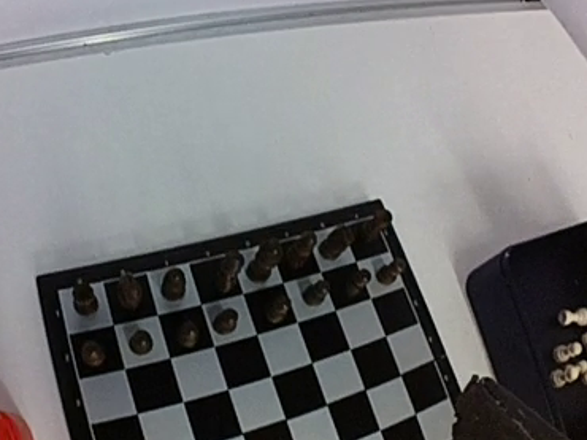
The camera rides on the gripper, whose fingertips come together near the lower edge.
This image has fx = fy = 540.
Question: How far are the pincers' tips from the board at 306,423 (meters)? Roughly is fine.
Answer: Around 0.28 m.

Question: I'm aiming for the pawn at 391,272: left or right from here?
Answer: Right.

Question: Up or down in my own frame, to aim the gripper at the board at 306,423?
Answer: Down.

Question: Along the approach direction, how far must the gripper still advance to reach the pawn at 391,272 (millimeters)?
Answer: Around 251 mm.

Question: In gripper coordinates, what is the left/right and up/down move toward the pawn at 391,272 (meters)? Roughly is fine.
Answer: 0.13 m right, 0.17 m down.

